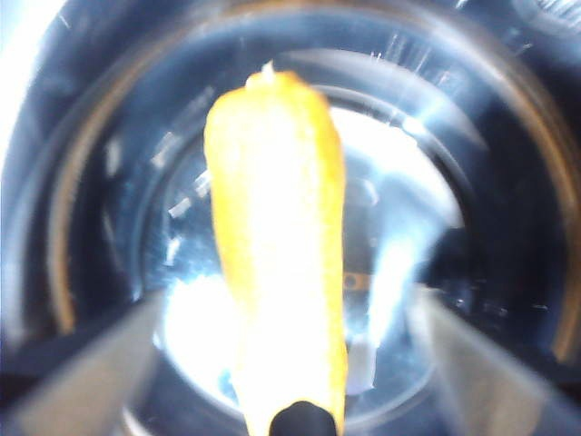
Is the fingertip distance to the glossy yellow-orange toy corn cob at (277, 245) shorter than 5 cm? Yep
